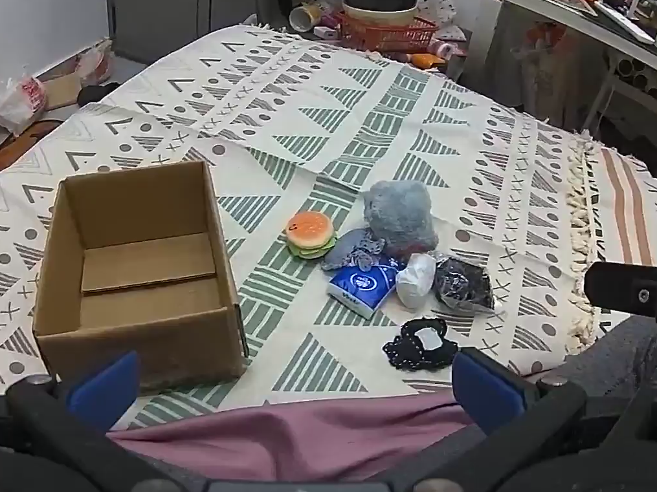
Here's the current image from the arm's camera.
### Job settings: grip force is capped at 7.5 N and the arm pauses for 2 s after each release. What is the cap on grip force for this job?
The grip force is capped at 7.5 N.

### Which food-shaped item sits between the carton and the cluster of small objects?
The toy burger

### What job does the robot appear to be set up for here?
It seems to be set up to pick up the small items and pack them into the empty box.

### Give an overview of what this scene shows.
A bed or table is covered with a pale cloth printed with green and grey geometric shapes. An empty cardboard box stands on the left, with a group of small items, including a fluffy plush and a blue packet, to its right. Dark gripper parts with blue pads show along the bottom, and household clutter fills the background.

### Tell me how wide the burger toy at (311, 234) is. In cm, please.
5.1 centimeters

